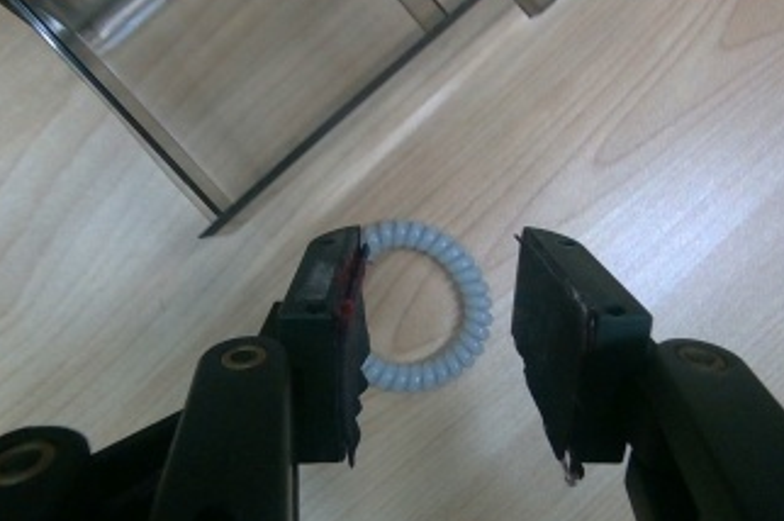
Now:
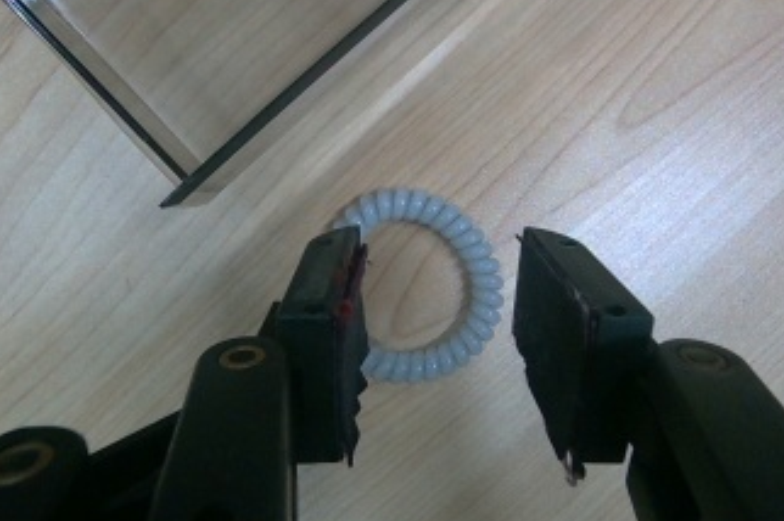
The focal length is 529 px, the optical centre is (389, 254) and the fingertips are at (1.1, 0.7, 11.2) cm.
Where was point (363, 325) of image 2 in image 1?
[366, 338]
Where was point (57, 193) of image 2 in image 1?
[102, 224]
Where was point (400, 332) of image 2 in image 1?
[400, 347]
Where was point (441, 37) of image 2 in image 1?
[437, 87]
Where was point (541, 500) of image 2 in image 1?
[529, 501]
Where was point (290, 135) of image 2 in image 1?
[306, 173]
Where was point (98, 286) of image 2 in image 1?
[135, 305]
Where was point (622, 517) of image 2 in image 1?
[605, 517]
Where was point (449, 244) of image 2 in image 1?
[444, 269]
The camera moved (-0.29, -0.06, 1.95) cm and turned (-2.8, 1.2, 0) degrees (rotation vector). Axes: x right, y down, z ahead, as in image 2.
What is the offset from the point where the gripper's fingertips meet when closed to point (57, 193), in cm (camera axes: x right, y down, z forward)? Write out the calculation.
Match in image 1: (102, 224)
Lens distortion: small
Corrected for the turn = (102, 224) rotated by (2.8, -1.2, 0) degrees = (86, 197)
Shift in x = 86 − 57 = 29 px
Pixels from centre = 86 − 389 = -303 px
Depth = (focal length × move right − pixels from centre × move ahead) / shift = (529 × (-0.29) − (-303) × 1.95) / 29 = (-153.41 − (-590.85)) / 29 = 437.44 / 29 = 15.1 cm
Right of the camera = (x − centre x) × depth / focal length = (57 − 389) × 15.1 / 529 = -9.5 cm
Down from the camera = (y − centre y) × depth / focal length = (193 − 254) × 15.1 / 529 = -1.7 cm
Offset = (right, down, depth) − fingertips = (-9.5, -1.7, 15.1) − (1.1, 0.7, 11.2) = (-10.6, -2.4, 3.9) cm
Would closing now pinch that exact spot? no
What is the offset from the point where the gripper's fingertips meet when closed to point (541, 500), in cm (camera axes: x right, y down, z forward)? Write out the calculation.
Match in image 1: (529, 501)
Lens distortion: small
Corrected for the turn = (529, 501) rotated by (2.8, -1.2, 0) degrees = (514, 469)
Shift in y = 469 − 500 = -31 px
Pixels from centre = 469 − 254 = 215 px
Depth = (focal length × move down − pixels from centre × move ahead) / shift = (529 × (-0.06) − 215 × 1.95) / (-31) = (-31.74 − 419.25) / (-31) = -450.99 / (-31) = 14.5 cm
Right of the camera = (x − centre x) × depth / focal length = (541 − 389) × 14.5 / 529 = 4.2 cm
Down from the camera = (y − centre y) × depth / focal length = (500 − 254) × 14.5 / 529 = 6.7 cm
Offset = (right, down, depth) − fingertips = (4.2, 6.7, 14.5) − (1.1, 0.7, 11.2) = (3.1, 6.0, 3.3) cm
Would closing now pinch that exact spot? no
